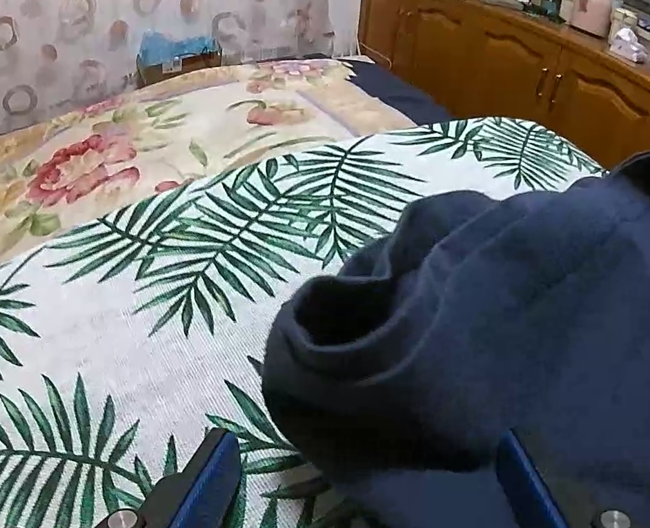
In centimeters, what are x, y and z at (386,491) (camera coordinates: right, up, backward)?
(1.4, -5.4, -9.1)

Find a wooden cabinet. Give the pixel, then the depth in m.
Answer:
[517, 65], 1.135 m

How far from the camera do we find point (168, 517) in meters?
0.070

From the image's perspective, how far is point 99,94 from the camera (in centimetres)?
145.9

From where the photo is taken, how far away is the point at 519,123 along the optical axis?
28.2 cm

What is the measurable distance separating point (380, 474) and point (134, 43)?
179.5 cm

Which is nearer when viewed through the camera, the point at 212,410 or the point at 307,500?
the point at 307,500

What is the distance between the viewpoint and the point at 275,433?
0.120 m

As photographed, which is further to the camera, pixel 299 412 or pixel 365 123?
pixel 365 123

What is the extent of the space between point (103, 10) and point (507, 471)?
181.0cm

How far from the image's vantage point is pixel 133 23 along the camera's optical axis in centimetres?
135.5

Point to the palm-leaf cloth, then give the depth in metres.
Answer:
(103, 348), 0.142 metres

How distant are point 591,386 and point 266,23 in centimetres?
184.6

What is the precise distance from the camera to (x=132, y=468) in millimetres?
110

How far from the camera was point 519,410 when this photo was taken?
4.06 inches

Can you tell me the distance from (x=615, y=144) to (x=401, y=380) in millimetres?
1176

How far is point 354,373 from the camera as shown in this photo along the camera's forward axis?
0.304 feet

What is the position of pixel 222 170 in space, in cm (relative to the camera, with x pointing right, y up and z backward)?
(-17.9, 16.6, -72.0)

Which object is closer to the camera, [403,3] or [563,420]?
[563,420]

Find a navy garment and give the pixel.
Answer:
[552, 335]
